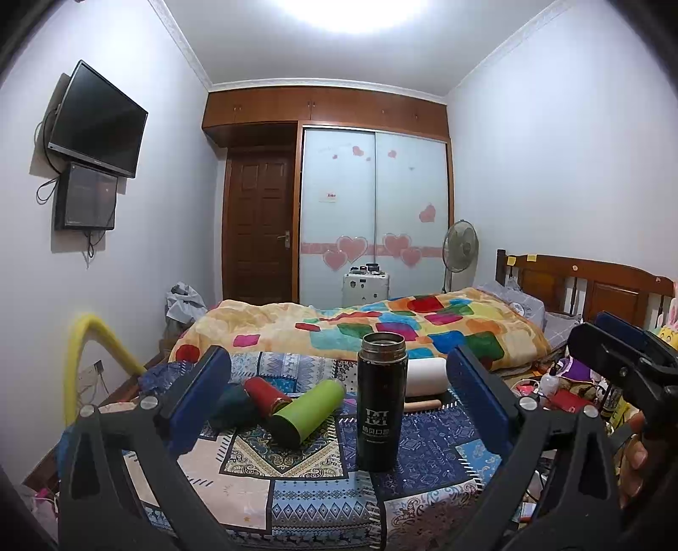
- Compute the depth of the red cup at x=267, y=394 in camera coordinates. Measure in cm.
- around 42.6 centimetres
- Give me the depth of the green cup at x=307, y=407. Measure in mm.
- around 390 millimetres
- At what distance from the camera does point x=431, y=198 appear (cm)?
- around 238.9 centimetres
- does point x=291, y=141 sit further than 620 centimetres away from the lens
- no
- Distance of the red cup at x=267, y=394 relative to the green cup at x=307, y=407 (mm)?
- around 86 millimetres
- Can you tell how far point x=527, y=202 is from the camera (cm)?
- around 135.6 centimetres
